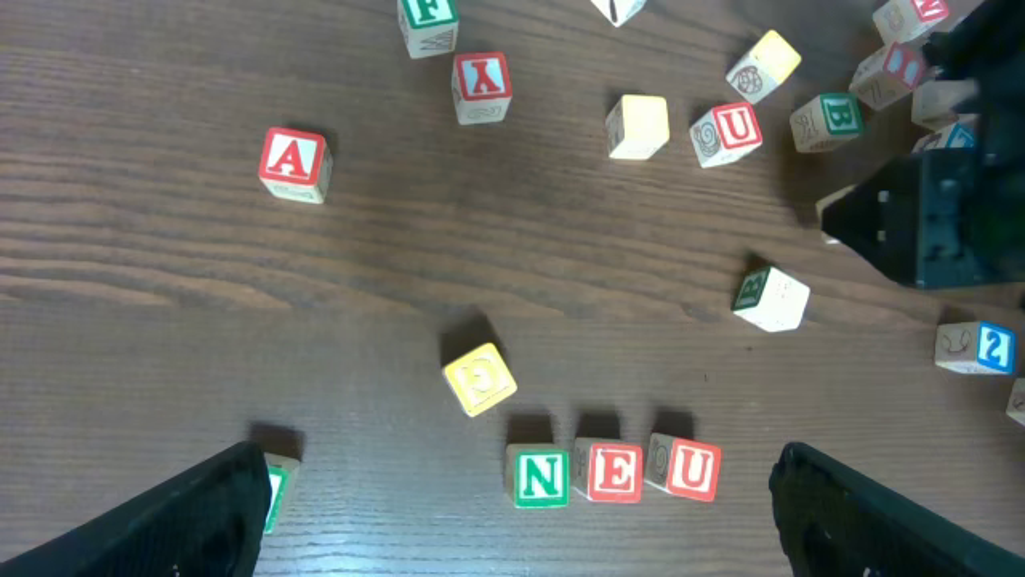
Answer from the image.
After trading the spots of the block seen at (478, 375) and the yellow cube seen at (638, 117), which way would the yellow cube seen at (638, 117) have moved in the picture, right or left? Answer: left
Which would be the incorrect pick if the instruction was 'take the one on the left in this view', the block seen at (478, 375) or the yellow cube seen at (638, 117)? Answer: the yellow cube
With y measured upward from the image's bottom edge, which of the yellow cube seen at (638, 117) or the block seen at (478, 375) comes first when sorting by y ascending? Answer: the block
